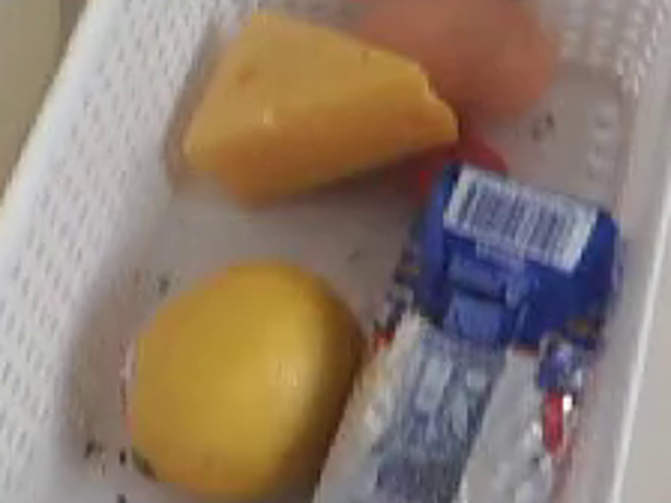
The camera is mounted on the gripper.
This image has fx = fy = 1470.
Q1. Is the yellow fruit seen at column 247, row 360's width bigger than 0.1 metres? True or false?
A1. false

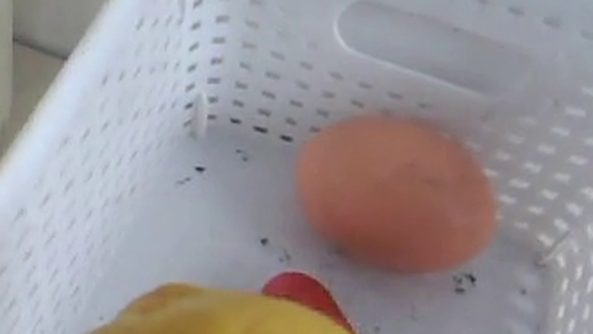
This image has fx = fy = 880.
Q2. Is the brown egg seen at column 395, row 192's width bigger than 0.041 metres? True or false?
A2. true

